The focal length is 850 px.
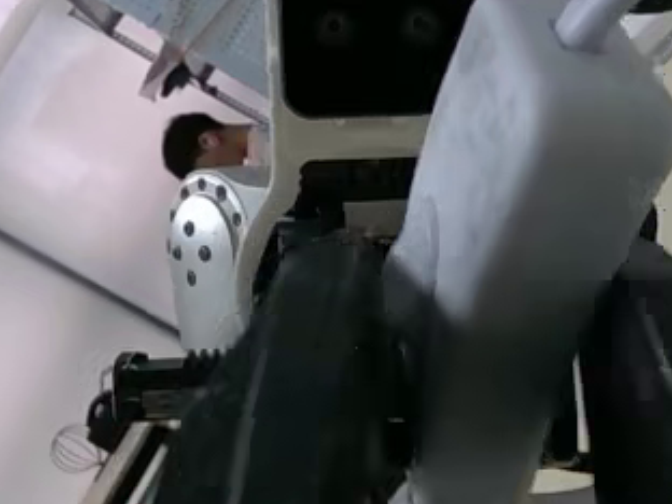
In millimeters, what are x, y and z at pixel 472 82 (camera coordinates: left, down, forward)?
(-13, -16, 78)

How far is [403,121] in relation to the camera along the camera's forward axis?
0.672 feet

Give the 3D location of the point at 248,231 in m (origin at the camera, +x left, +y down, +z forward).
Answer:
(0.022, -0.006, 0.219)

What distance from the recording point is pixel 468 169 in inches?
2.98

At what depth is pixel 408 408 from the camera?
0.292 ft

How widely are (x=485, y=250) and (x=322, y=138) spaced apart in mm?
133

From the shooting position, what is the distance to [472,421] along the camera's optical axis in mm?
88

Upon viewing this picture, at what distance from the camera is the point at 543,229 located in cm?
7.3

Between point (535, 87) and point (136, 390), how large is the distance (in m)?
0.144

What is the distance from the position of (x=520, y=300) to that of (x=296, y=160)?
0.439 feet

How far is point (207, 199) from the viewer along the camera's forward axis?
0.786 feet

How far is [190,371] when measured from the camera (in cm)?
19.8

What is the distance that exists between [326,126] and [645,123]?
0.458 ft

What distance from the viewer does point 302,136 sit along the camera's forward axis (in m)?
0.204

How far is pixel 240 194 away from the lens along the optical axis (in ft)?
0.788

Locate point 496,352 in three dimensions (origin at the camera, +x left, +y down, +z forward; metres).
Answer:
(-0.015, 0.009, 0.081)

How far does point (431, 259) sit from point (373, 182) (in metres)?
0.127

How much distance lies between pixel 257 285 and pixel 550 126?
0.554 feet
